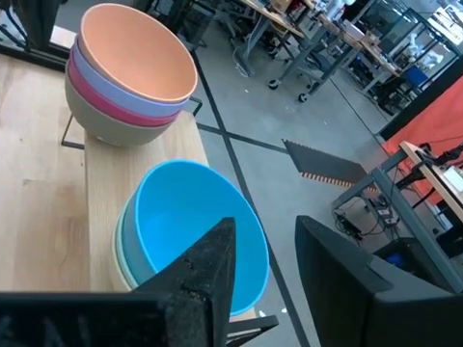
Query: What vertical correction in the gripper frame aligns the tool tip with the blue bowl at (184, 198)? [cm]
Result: Move the gripper 8.2 centimetres down.
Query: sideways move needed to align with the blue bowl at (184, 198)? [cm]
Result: About 6.2 centimetres to the left.
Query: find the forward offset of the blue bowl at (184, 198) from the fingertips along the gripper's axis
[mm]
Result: 206 millimetres forward.
